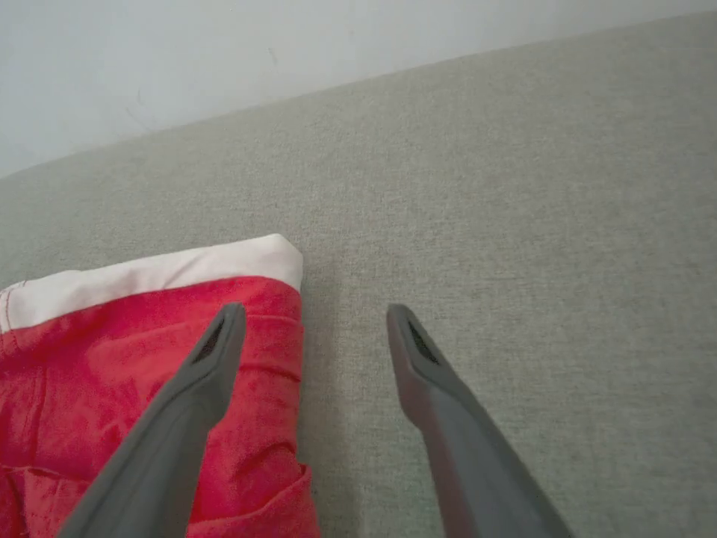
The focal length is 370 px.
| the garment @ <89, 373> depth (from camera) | 0.161 m |
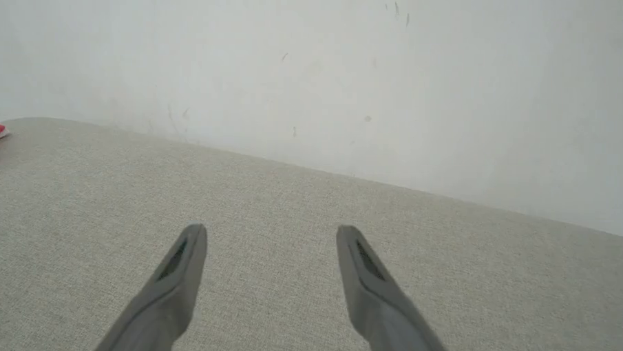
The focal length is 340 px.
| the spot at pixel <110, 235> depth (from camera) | 0.296 m |
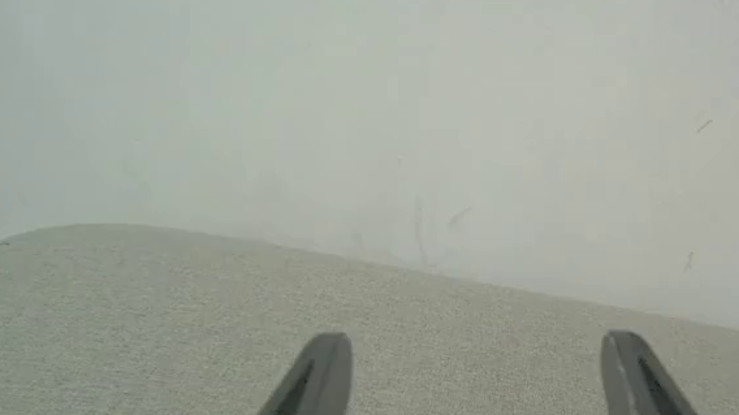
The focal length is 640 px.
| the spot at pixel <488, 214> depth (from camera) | 0.608 m |
